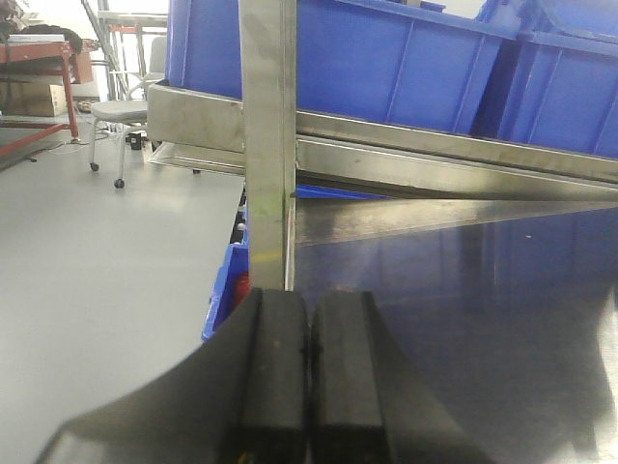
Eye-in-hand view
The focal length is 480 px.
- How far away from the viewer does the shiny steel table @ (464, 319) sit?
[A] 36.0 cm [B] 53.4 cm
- A
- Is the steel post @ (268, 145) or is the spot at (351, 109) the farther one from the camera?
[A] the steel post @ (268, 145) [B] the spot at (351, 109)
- B
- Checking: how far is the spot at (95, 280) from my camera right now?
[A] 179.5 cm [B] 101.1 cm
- A
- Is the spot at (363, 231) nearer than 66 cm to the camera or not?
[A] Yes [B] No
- A
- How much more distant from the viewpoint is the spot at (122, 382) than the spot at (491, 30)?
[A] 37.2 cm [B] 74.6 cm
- B
